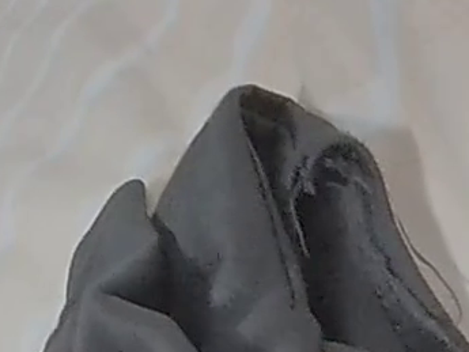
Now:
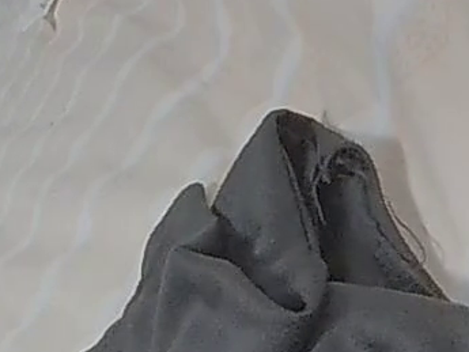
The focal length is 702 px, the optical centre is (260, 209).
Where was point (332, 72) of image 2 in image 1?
[313, 34]
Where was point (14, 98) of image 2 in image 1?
out of view
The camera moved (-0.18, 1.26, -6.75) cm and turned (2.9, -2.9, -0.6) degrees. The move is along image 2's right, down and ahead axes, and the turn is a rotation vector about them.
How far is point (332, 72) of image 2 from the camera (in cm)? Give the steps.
Match in image 1: (313, 34)
Lens distortion: small
Corrected for the turn = (313, 34) rotated by (-2.9, 2.9, 0.6) degrees = (350, 71)
Shift in x = 350 - 332 = 18 px
Pixels from centre = 350 - 260 = 90 px
Depth = (focal length * move right - pixels from centre * move ahead) / shift = (702 * (-0.18) - 90 * (-6.75)) / 18 = (-126.36 - (-607.5)) / 18 = 481.14 / 18 = 26.7 cm
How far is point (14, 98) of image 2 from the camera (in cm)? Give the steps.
Match in image 1: out of view, so can't triangulate
Estimated depth ~ 64.5 cm
